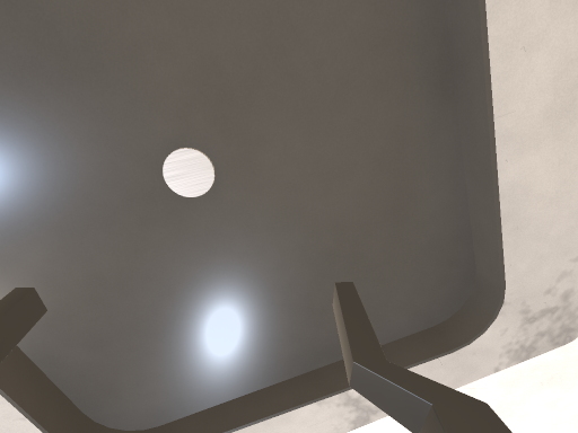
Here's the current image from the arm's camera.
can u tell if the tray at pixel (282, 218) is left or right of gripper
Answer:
Right
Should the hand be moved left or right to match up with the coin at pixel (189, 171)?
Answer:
Left
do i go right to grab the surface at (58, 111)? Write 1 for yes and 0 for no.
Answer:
0
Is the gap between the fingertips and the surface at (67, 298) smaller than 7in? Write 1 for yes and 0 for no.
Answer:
1
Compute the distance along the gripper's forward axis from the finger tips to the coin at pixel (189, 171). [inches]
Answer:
2.2in
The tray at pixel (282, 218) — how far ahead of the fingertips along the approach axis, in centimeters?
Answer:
5.9cm
